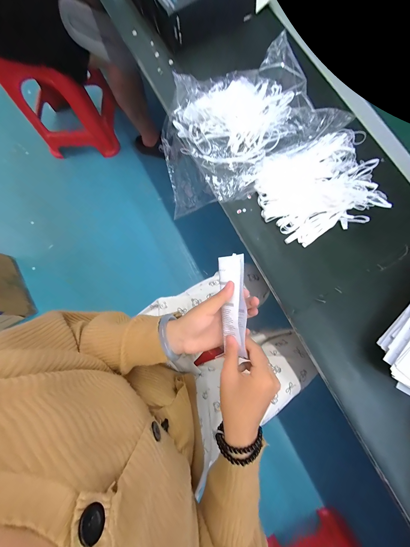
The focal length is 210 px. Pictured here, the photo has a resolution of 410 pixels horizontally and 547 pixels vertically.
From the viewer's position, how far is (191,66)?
0.469 m

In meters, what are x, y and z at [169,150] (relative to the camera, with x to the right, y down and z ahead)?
(-0.075, -0.258, 0.437)

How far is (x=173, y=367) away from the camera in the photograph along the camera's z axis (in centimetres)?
45.0

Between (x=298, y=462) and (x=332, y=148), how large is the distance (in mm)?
1364

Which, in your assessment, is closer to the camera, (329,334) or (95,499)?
(95,499)

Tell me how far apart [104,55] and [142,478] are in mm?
1117

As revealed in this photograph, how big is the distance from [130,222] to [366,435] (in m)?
1.451

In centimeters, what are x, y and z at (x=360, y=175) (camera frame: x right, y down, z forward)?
(26.5, -16.6, 35.4)

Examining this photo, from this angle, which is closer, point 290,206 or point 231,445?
point 231,445

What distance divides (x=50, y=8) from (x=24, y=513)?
135.5 centimetres

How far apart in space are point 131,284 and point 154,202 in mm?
568

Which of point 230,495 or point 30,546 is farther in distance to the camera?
point 230,495

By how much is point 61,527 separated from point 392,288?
1.518 feet

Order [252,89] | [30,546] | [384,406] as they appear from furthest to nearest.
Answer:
[252,89] → [384,406] → [30,546]

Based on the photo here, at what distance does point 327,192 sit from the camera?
358mm

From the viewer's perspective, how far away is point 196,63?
468 mm

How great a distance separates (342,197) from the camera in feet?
1.157

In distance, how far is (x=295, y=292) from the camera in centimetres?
35.2

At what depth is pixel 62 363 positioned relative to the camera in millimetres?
241

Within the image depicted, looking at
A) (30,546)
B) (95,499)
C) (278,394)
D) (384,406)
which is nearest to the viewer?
(30,546)

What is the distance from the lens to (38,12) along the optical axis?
2.432 ft

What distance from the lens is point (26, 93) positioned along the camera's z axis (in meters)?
1.141

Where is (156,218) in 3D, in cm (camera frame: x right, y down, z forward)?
(-32.1, -36.4, 137.9)
